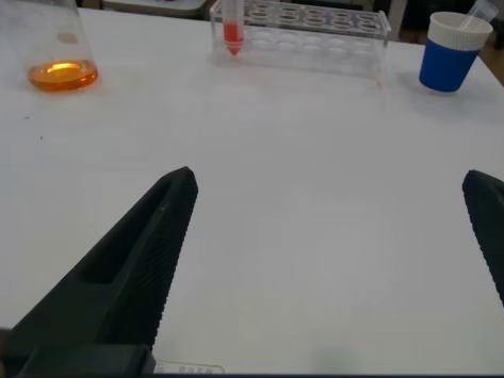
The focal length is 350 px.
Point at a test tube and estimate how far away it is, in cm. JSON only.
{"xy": [232, 22], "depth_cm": 45.8}
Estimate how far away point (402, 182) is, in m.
0.348
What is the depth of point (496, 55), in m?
2.634
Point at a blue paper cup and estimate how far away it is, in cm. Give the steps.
Location: (454, 44)
Edge pixels: (425, 47), (475, 57)
Apparent size = √((475 - 425)² + (57 - 47)²) = 51 px
Physical size ≈ 6.3 cm
Distance = focal length × physical size / apparent size = 350 × 6.3 / 51 = 43.2 cm
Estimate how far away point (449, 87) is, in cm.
47.8
